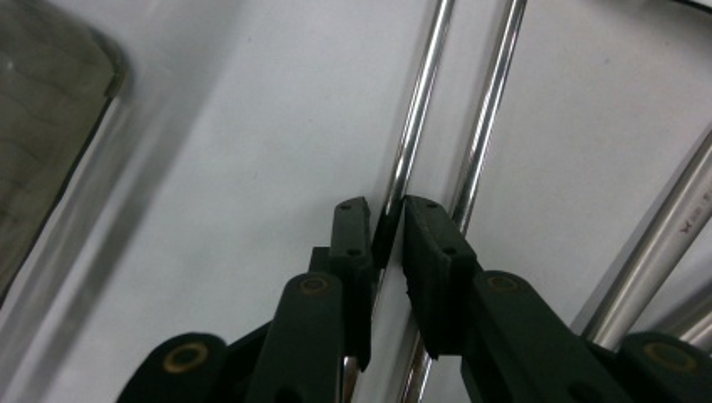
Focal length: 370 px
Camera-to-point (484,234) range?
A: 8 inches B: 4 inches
B
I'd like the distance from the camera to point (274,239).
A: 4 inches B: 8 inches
A
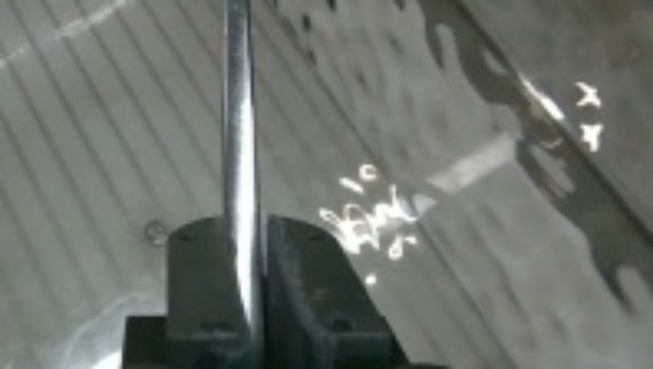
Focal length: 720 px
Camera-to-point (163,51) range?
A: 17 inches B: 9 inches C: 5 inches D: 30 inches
B
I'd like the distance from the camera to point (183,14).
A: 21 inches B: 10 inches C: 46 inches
B
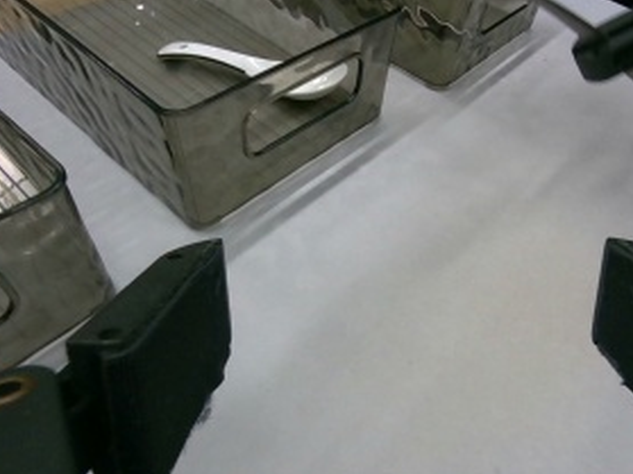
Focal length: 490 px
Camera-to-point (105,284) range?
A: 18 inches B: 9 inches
B
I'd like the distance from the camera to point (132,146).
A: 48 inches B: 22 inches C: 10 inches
C
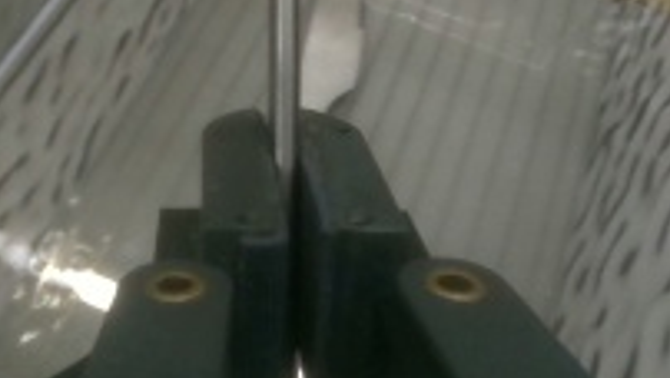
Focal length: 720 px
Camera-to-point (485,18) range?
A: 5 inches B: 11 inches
B
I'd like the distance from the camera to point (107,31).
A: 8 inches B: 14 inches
A
